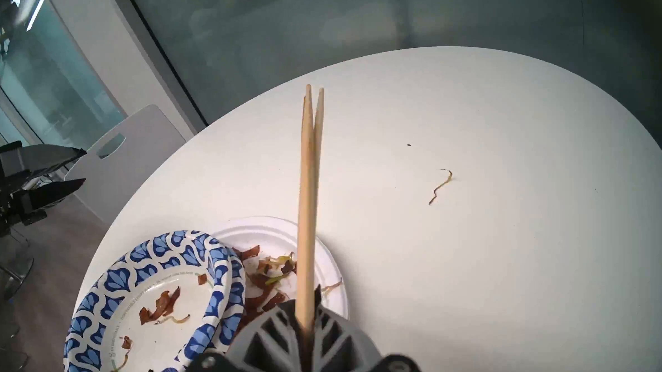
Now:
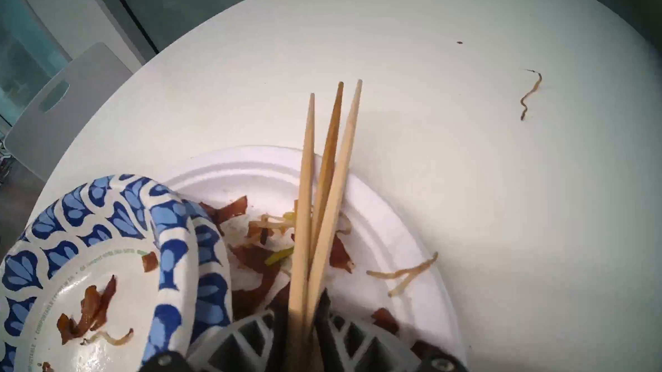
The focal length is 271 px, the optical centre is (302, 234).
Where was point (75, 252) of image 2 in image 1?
[155, 271]
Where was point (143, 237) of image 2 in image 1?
[200, 265]
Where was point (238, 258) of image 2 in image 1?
[251, 280]
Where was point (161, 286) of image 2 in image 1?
[215, 284]
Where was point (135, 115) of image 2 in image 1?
[188, 180]
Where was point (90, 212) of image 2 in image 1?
[169, 249]
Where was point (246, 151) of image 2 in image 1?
[261, 220]
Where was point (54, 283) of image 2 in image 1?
[138, 289]
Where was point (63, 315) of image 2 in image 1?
[143, 308]
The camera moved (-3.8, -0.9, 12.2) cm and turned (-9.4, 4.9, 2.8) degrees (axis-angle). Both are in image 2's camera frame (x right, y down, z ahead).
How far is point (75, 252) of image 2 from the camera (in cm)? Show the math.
In image 1: (155, 271)
Lens distortion: too large to triangulate
Estimated depth ≈ 16.3 cm
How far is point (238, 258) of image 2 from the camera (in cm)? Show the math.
In image 1: (251, 280)
Lens distortion: small
Corrected for the turn = (251, 280) rotated by (9.4, -4.9, -2.8) degrees = (229, 239)
Disparity in y = 239 - 258 = -19 px
Pixels from centre = 239 - 234 = 5 px
Depth = (focal length × move down - pixels from centre × move ahead) / disparity = (271 × (-0.9) - 5 × 12.2) / (-19) = (-243.9 - 61) / (-19) = -304.9 / (-19) = 16.0 cm
